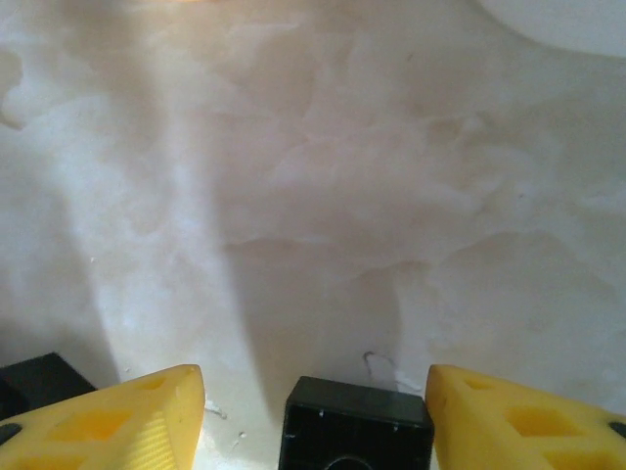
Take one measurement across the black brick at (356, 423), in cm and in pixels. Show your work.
Actual size ≈ 3.2 cm
Edge pixels: (283, 423), (431, 423)
Apparent size = 431 - 283 = 148 px
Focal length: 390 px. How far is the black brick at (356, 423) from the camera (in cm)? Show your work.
Depth = focal length · actual size / apparent size = 390 · 3.2 / 148 = 8.4 cm
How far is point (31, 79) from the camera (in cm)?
12.4
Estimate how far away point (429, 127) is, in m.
0.106
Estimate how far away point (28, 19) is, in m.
0.125
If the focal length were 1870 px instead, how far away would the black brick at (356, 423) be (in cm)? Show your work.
Depth = focal length · actual size / apparent size = 1870 · 3.2 / 148 = 40.4 cm
